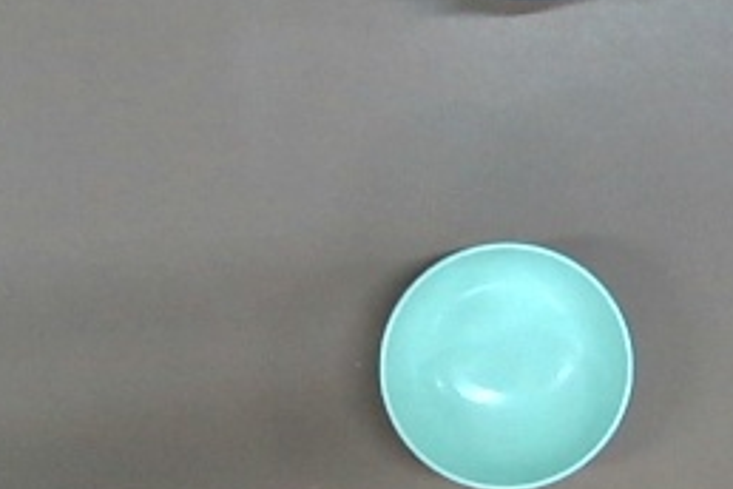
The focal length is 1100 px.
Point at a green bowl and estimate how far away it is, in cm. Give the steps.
Position in the image: (509, 365)
Opposite edges: (379, 366), (634, 366)
Size in the image = 634 − 379 = 255 px
Actual size ≈ 14.1 cm
Distance from the camera = focal length × actual size / size in the image = 1100 × 14.1 / 255 = 60.8 cm
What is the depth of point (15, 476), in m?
0.640
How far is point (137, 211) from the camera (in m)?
0.626
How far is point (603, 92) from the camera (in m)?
0.622
